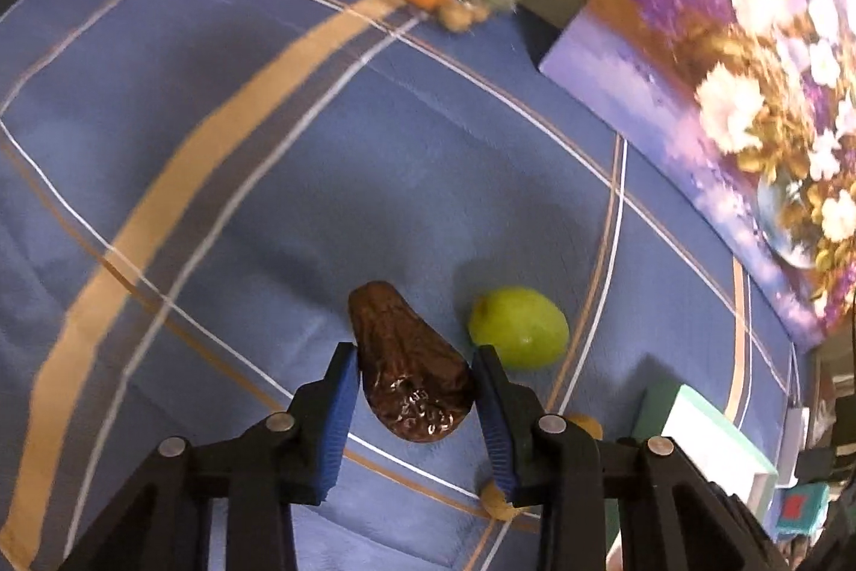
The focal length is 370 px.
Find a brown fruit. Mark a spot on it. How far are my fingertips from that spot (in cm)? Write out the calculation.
Where the fingertips would meet: pixel (409, 350), depth: about 13.1 cm
Brown fruit: pixel (406, 361), depth: about 10.8 cm
Ahead = object depth - fingertip depth = 10.8 - 13.1 = -2.3 cm
Right of the fingertips: about -0.1 cm
Down from the fingertips: about -0.3 cm
Straight-line distance = sqrt(ahead^2 + right^2 + down^2) = sqrt((-2.3)^2 + (-0.1)^2 + (-0.3)^2) = 2.3 cm
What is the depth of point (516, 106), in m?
0.238
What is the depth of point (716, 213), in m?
0.271
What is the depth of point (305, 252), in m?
0.165
